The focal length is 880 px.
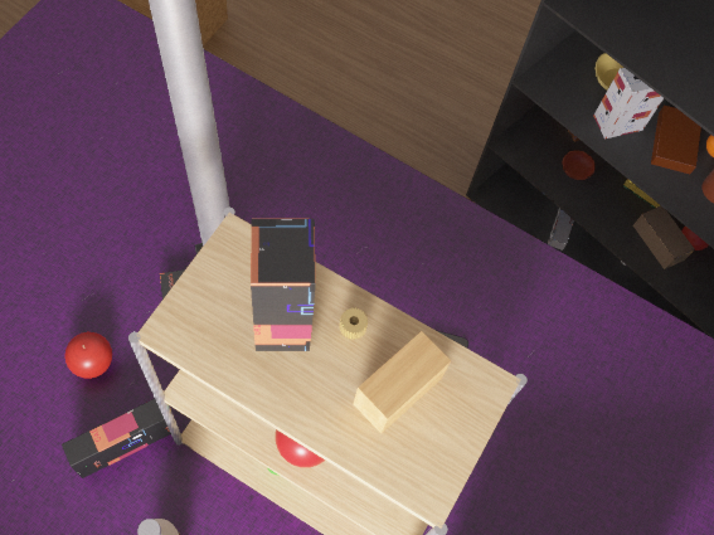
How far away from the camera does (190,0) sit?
3.435 feet

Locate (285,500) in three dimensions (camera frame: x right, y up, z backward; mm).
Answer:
(-117, -380, -1444)

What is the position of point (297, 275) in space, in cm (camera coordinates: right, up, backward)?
(-5.8, -0.7, -85.8)

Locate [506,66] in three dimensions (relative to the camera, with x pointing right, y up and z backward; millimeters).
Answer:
(458, 617, -2731)

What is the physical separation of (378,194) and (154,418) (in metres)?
0.613

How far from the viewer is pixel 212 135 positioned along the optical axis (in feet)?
4.048

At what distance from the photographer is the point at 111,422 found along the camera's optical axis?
139.0 cm

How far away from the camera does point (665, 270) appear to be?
2.168m

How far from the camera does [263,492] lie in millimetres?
1446

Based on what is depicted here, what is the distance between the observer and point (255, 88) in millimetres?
1792

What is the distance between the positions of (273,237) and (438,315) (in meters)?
0.786

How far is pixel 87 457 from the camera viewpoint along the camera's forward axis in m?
1.364

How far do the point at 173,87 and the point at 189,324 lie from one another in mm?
325

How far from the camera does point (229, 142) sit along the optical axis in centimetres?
173.4

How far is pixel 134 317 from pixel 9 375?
233 millimetres

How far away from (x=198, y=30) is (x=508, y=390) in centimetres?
57.7

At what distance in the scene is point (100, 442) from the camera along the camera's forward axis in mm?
1375
